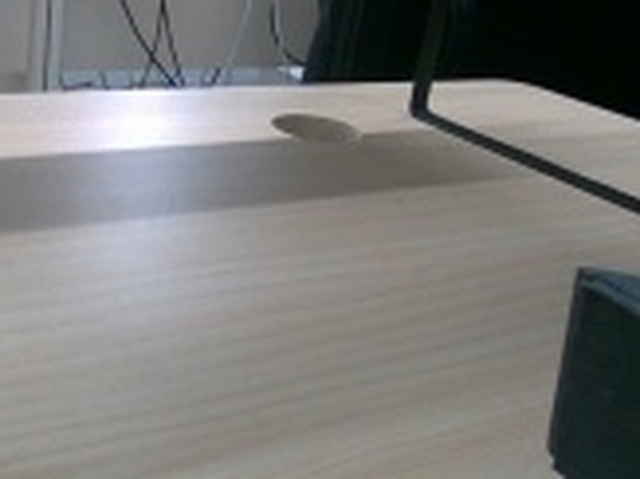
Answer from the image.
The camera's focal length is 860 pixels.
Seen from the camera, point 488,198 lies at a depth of 0.423 metres.
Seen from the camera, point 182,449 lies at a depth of 0.203 metres.
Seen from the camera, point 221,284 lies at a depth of 0.289 metres.
